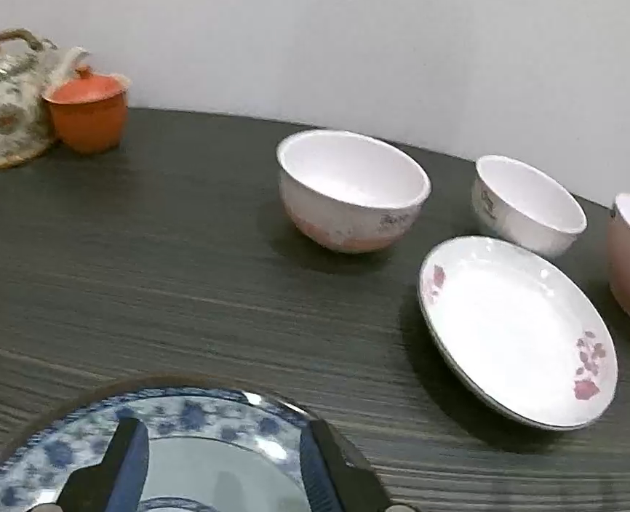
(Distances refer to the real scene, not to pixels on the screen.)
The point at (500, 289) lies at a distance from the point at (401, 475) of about seven inches.
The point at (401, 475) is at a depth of eight inches.
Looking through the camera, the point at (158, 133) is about eighteen inches away.
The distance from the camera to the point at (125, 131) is eighteen inches.
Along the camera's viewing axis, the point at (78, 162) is fifteen inches out.
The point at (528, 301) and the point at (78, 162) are seventeen inches apart.
